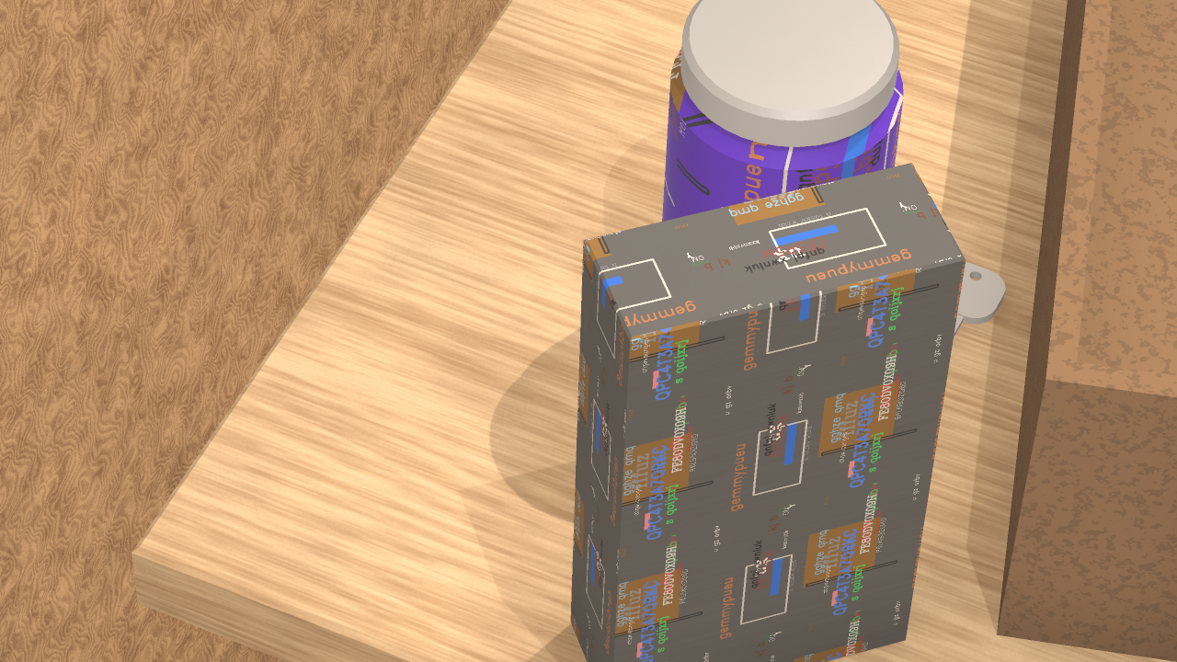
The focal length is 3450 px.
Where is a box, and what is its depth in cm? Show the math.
Pixel: (760, 424)
Edge pixels: (577, 406), (939, 418)
Span in the image = √((939 − 577)² + (418 − 406)²) = 362 px
Physical span ≈ 10.1 cm
Depth = focal length × physical span ÷ span in the image = 3450 × 10.1 ÷ 362 = 96.3 cm
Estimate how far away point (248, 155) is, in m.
1.45
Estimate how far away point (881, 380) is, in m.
0.94
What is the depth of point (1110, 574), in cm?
101.3
